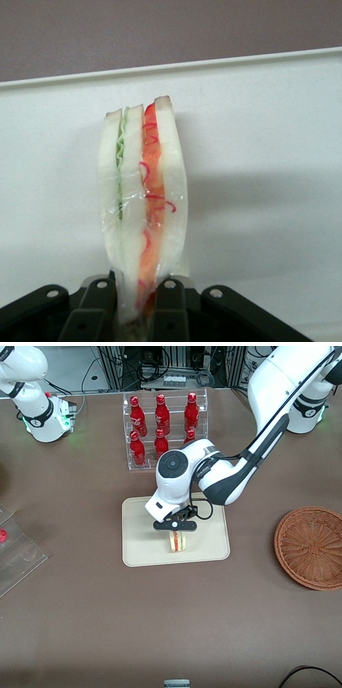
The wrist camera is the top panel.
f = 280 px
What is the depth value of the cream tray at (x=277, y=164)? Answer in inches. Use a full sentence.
From the lens, the cream tray at (x=277, y=164) is about 9.6 in away.
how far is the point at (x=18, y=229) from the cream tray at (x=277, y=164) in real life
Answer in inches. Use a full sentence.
The distance of the cream tray at (x=277, y=164) from the point at (x=18, y=229) is about 9.5 in.
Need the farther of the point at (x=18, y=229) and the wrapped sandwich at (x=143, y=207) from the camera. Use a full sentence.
Of the point at (x=18, y=229) and the wrapped sandwich at (x=143, y=207), the one farther from the camera is the point at (x=18, y=229).
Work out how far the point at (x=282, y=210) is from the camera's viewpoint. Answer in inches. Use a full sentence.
The camera is separated from the point at (x=282, y=210) by 9.9 in.
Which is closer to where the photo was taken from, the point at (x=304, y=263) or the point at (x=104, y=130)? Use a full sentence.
Of the two, the point at (x=304, y=263) and the point at (x=104, y=130), the one nearest the camera is the point at (x=104, y=130).
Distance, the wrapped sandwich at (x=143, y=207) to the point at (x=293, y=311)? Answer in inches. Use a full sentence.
The real-world distance between the wrapped sandwich at (x=143, y=207) and the point at (x=293, y=311) is approximately 8.6 in.
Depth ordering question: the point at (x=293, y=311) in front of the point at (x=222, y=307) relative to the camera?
No
